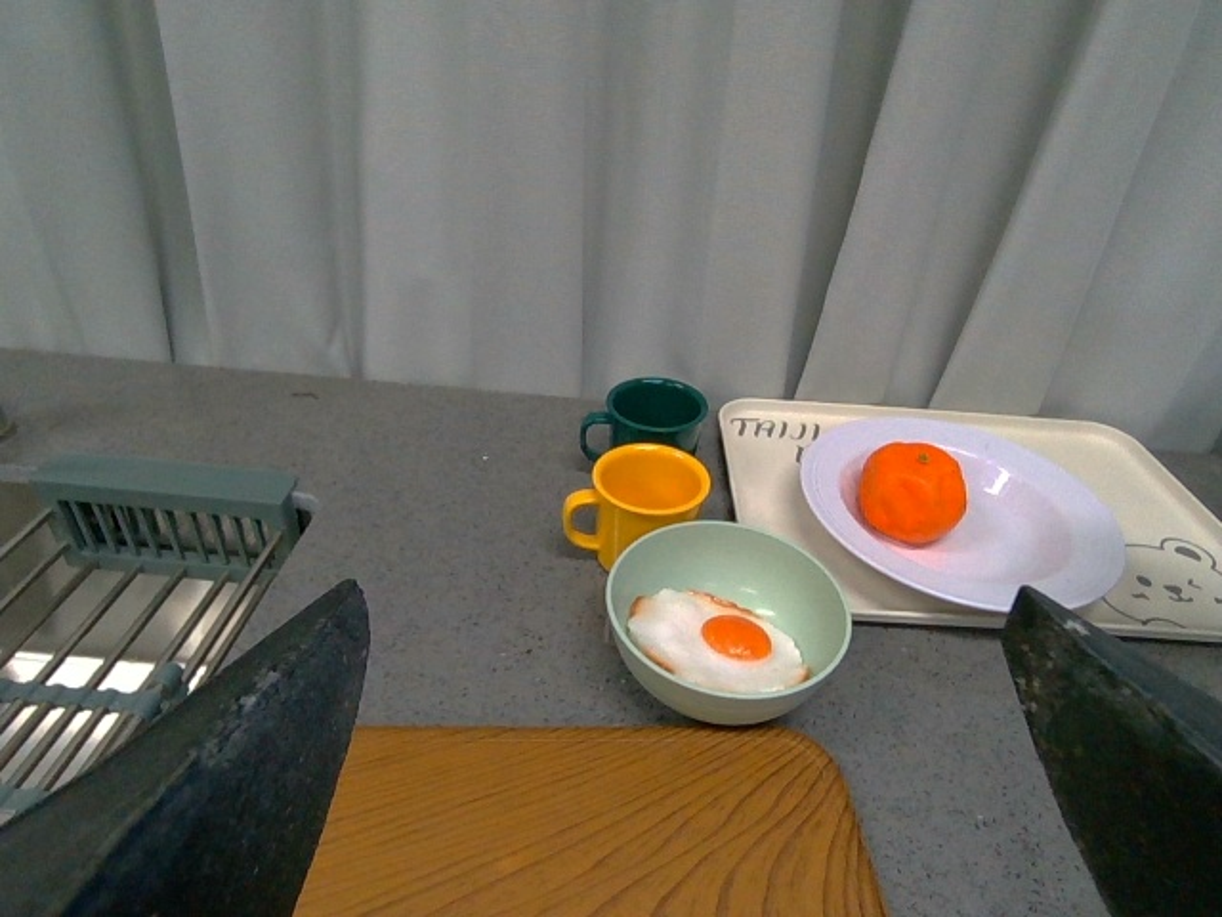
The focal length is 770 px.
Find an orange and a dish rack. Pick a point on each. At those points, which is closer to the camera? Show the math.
Orange: at (909, 491), depth: about 52.9 cm
Dish rack: at (142, 562), depth: about 59.2 cm
Comparison: 52.9 < 59.2
Answer: orange
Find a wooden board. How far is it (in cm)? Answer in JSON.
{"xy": [659, 820], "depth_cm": 35.5}
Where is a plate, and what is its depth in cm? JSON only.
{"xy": [1037, 530], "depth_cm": 58.0}
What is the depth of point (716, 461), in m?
0.641
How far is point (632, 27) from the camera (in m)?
0.552
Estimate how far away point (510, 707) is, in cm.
42.0
